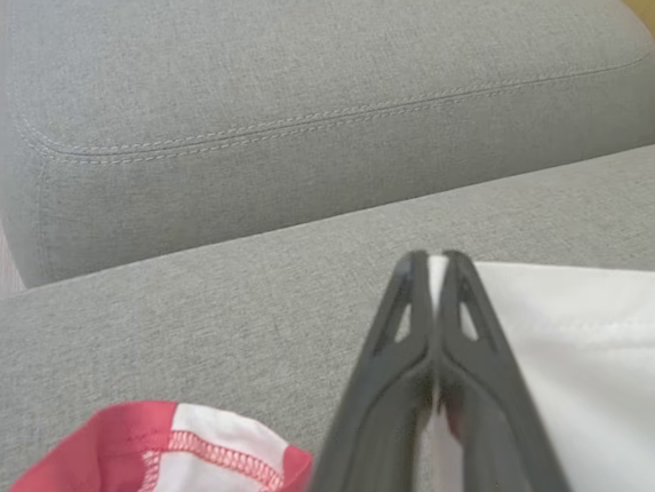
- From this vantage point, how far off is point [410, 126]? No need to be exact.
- Point [410, 126] sits 40 centimetres from the camera.
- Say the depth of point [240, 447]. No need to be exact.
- Point [240, 447] has a depth from the camera of 18 centimetres.
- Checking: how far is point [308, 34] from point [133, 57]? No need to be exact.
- The direct distance between point [308, 34] and point [133, 57] works out to 12 centimetres.
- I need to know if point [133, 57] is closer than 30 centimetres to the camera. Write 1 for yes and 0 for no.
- 0
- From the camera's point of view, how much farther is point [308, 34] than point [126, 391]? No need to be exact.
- How much farther point [308, 34] is than point [126, 391] from the camera: 19 centimetres.
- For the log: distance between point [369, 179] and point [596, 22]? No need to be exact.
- Straight-line distance, point [369, 179] to point [596, 22]: 26 centimetres.
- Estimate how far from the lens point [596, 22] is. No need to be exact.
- Seen from the camera, point [596, 22] lies at a depth of 45 centimetres.
